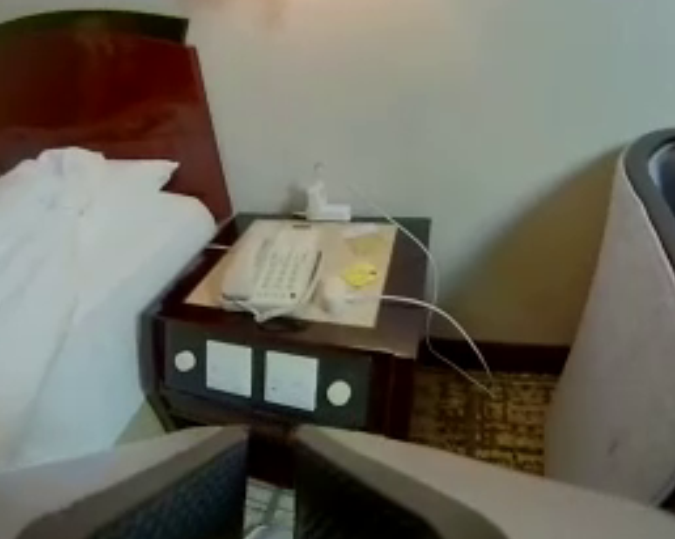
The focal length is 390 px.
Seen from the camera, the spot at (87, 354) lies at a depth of 607 millimetres.
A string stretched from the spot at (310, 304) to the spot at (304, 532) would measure 578 millimetres.
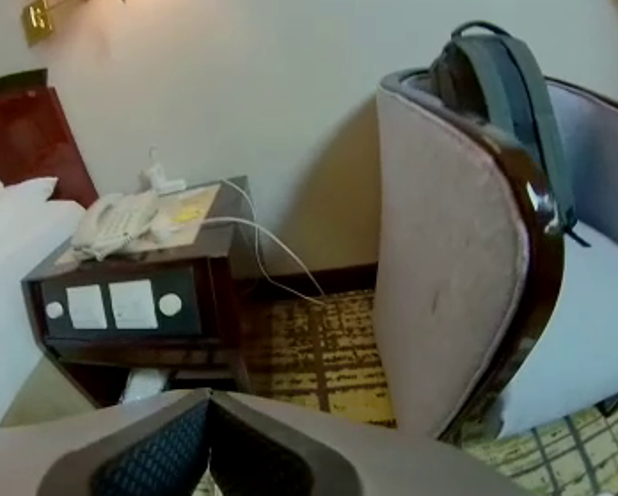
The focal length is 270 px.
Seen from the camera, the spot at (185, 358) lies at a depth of 428 millimetres.
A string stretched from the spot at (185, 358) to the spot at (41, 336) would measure 368 millimetres.
